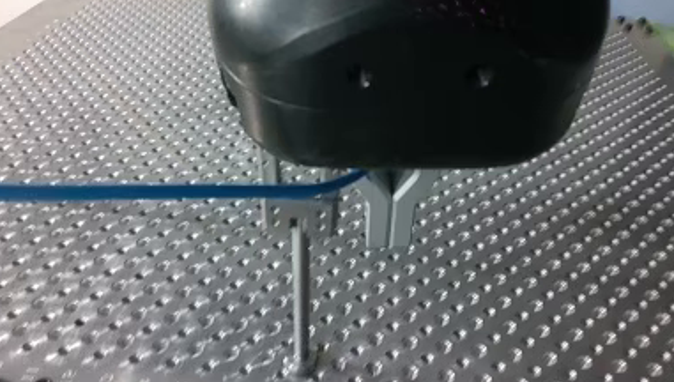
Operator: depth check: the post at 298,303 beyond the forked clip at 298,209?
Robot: Yes
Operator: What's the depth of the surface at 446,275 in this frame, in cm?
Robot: Approximately 35.7 cm
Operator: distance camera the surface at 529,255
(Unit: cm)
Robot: Approximately 37.6 cm
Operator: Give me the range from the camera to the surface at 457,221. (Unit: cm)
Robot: Approximately 40.2 cm
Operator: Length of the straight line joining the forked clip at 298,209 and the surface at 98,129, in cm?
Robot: Approximately 32.9 cm
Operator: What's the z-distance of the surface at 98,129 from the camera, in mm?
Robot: Approximately 478 mm
